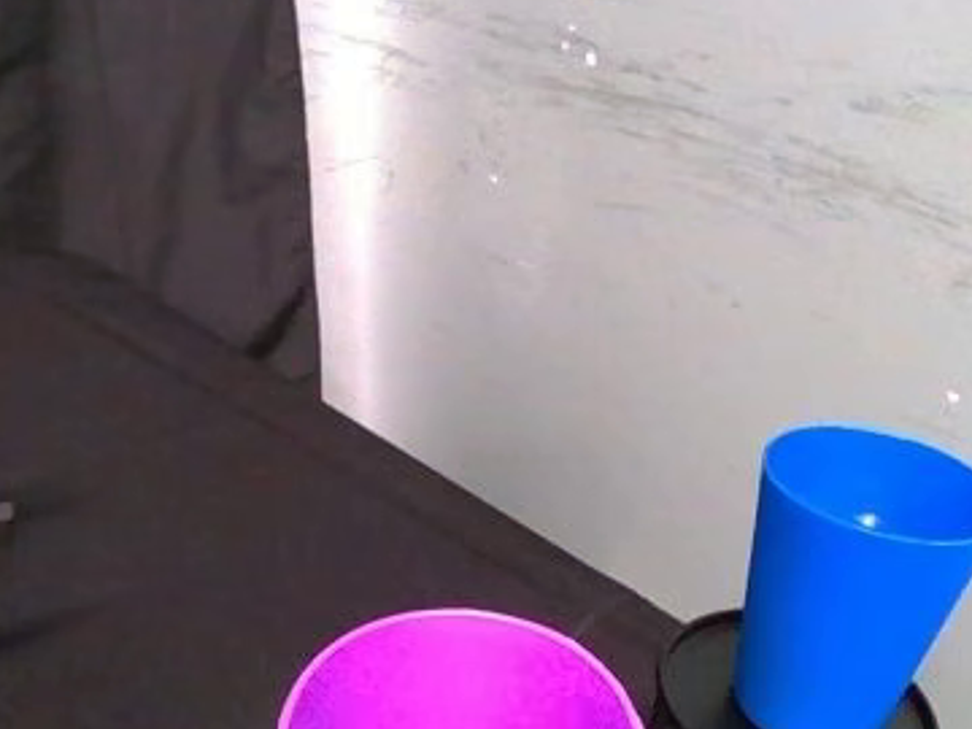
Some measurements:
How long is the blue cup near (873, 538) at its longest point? ~9.4 cm
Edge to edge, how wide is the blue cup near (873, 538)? ~5.3 cm
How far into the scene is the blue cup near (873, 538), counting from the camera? ~26.4 cm
